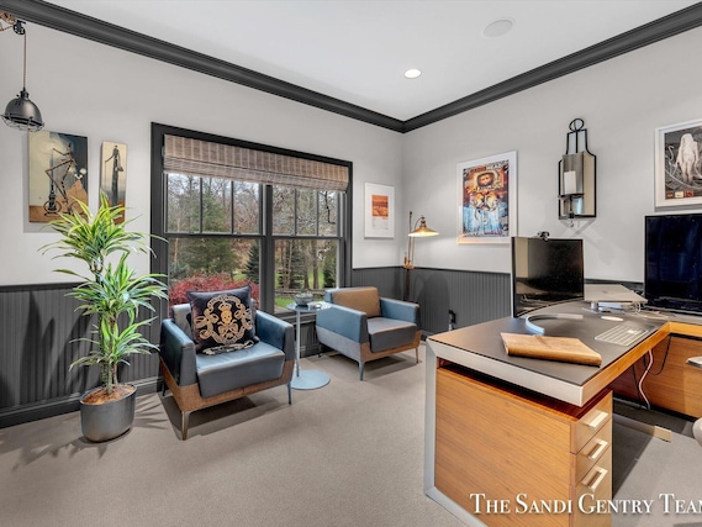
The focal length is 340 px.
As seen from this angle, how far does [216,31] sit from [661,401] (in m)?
4.47

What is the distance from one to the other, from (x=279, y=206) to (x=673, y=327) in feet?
11.0

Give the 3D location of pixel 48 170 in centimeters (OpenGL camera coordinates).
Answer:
(-222, 68, -239)

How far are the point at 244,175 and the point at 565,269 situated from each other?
9.29 feet

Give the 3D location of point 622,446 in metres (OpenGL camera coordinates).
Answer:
(1.72, -1.16, -2.24)

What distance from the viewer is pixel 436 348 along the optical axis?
168 centimetres

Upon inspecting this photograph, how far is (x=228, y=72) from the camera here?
3.18 meters

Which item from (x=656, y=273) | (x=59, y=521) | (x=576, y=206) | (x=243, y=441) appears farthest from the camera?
(x=576, y=206)

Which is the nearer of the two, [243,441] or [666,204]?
[243,441]

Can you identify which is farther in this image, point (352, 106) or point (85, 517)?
point (352, 106)

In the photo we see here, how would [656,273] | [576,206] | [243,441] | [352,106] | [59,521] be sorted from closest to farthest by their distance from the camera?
[59,521] → [243,441] → [656,273] → [576,206] → [352,106]

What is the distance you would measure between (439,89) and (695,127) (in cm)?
216

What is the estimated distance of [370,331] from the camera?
333 cm

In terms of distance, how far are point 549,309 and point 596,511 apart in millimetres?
1323

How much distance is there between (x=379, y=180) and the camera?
4.59 metres

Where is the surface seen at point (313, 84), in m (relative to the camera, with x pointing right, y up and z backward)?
(-0.40, 1.91, -3.62)

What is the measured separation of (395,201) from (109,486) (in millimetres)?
4121

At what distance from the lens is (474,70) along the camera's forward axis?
3422 millimetres

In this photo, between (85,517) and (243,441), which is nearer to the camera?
(85,517)

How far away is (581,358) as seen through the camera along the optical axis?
1.35 m

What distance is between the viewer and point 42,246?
2.39m

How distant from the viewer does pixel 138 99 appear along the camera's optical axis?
2775 mm

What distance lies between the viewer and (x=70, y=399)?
2.51 meters
